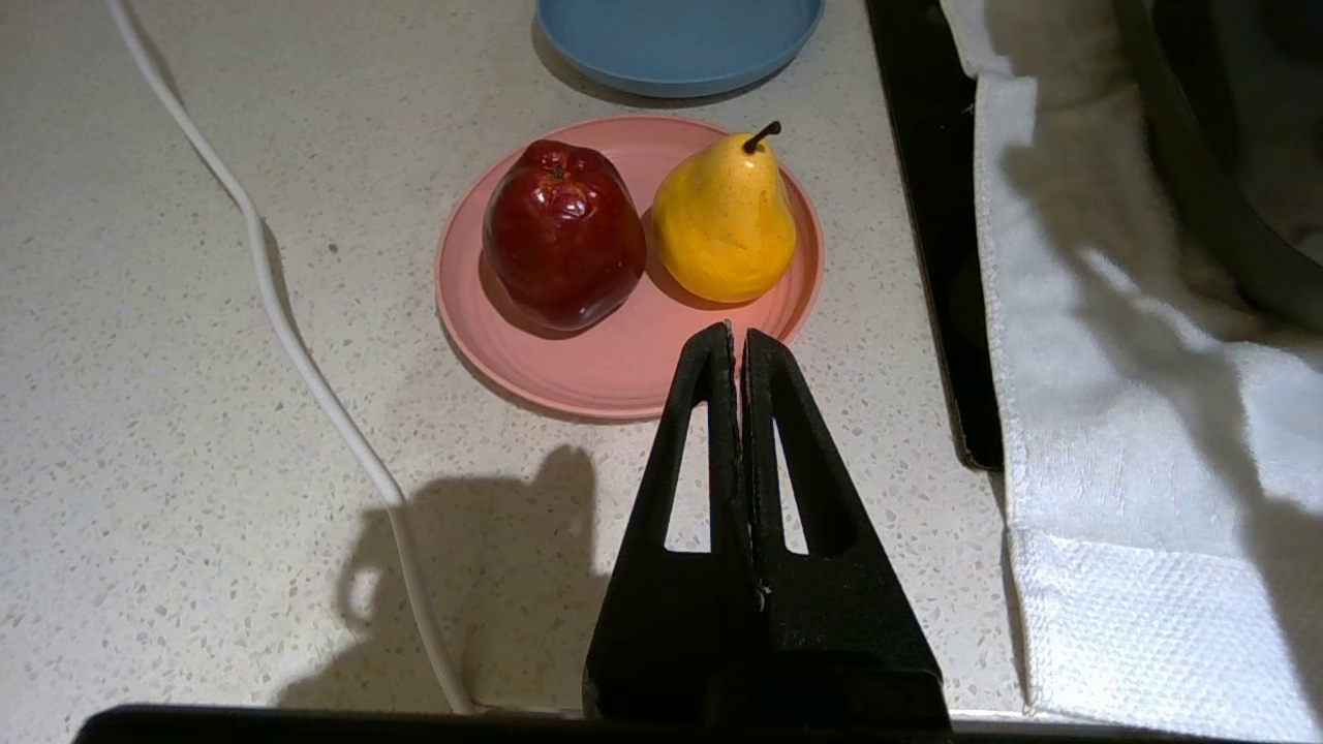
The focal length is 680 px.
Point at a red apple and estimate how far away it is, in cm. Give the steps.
Position in the image: (562, 228)
Endpoints: (516, 162), (614, 309)
Apparent size = sqrt((614 - 516)^2 + (309 - 162)^2) = 177 px
Real size ≈ 7.8 cm
Distance = focal length * real size / apparent size = 680 * 7.8 / 177 = 30.0 cm
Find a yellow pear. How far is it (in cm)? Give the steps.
Position in the image: (724, 220)
Endpoints: (711, 145), (736, 302)
Apparent size = sqrt((736 - 711)^2 + (302 - 145)^2) = 159 px
Real size ≈ 7.4 cm
Distance = focal length * real size / apparent size = 680 * 7.4 / 159 = 31.6 cm
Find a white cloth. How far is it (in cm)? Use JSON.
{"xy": [1160, 385], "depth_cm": 30.3}
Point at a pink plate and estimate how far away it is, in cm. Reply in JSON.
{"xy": [594, 375], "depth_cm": 32.9}
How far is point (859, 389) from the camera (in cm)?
31.8
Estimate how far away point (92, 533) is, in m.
0.301
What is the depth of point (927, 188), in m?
0.370
